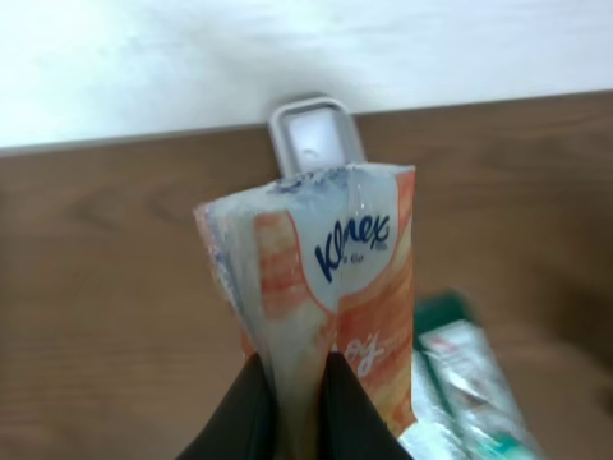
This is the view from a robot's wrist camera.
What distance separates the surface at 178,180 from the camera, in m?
0.529 m.
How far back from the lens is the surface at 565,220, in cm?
55.1 cm.
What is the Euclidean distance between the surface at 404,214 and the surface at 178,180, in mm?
466 mm.
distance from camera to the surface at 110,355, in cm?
44.4 cm.
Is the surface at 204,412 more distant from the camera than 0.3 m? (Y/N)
Y.
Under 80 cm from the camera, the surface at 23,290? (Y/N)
Y.
